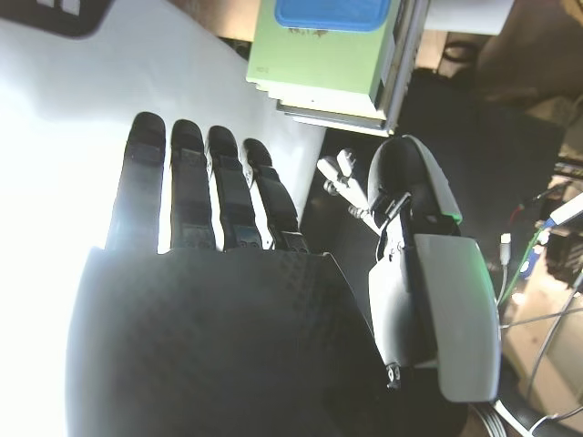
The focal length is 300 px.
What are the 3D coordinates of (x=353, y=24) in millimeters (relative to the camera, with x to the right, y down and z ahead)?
(62, -253, 349)

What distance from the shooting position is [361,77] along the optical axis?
1.200 feet

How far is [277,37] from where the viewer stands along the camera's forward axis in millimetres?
390

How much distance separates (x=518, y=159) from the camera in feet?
3.849

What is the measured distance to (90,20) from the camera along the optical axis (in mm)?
270

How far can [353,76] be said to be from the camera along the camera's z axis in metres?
0.368

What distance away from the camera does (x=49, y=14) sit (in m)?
0.257

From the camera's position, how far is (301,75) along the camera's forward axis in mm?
386

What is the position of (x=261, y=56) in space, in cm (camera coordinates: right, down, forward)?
(-5.2, -24.2, 39.7)

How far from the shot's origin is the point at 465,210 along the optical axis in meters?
1.207

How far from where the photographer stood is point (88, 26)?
10.61 inches
